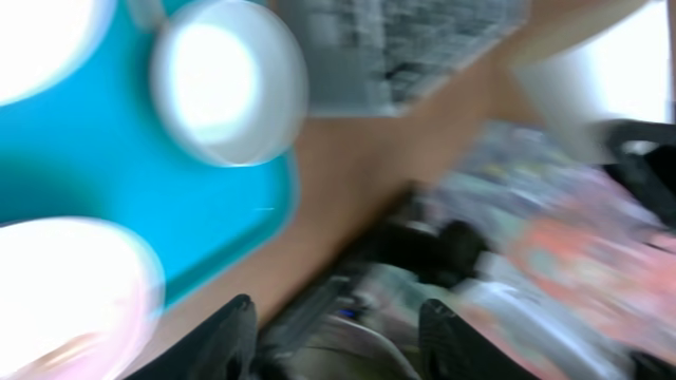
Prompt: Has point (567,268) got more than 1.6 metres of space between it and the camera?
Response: nope

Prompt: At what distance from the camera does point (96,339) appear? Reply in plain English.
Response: Close to 0.226 metres.

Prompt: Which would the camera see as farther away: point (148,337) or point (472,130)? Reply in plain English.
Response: That would be point (472,130).

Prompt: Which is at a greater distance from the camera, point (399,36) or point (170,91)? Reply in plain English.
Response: Farther: point (399,36)

